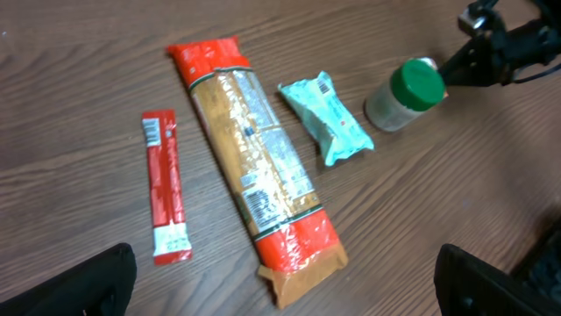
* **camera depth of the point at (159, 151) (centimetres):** 28.9
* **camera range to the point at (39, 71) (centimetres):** 28.9
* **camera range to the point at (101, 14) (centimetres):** 33.6
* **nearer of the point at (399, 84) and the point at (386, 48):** point at (399, 84)
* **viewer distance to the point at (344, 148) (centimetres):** 34.3
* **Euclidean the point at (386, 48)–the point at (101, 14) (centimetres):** 42.6
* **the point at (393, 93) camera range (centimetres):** 36.1
